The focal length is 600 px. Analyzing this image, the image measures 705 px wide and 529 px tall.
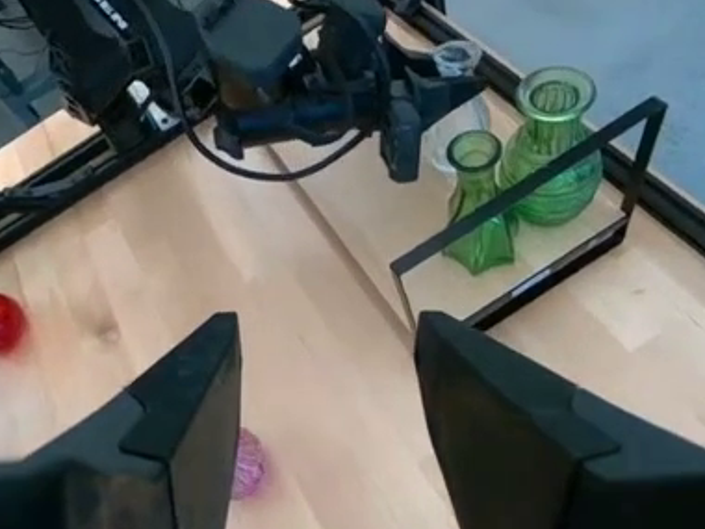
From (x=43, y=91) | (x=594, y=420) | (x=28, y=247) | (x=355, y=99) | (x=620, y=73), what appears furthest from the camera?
(x=43, y=91)

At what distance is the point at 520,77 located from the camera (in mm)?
649

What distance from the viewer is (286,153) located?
2.094 ft

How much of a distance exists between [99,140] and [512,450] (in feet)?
2.559

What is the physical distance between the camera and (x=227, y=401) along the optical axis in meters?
0.085

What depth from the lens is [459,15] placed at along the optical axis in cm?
198.9

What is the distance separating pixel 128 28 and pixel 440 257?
0.318 metres

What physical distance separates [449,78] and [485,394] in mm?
455

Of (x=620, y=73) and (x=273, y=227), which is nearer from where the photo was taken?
(x=273, y=227)

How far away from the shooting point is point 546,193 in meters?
0.473

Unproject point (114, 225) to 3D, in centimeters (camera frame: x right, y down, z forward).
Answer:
(-29.0, -4.7, 69.6)

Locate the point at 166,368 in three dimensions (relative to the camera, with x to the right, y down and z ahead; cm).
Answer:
(-2.5, 1.4, 7.8)

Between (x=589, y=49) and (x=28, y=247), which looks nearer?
(x=28, y=247)

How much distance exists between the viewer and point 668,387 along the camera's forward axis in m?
0.497

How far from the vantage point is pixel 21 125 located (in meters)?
2.166

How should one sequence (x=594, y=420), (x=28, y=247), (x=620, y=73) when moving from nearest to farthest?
(x=594, y=420), (x=28, y=247), (x=620, y=73)

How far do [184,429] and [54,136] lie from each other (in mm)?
861

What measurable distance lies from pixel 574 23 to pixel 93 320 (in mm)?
1733

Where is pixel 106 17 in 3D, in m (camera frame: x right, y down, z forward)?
(-0.187, -0.188, 0.427)

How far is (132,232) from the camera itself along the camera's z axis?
68.3 cm

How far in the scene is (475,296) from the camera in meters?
0.516

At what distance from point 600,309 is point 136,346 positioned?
0.439 m

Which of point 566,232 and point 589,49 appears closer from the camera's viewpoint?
point 566,232
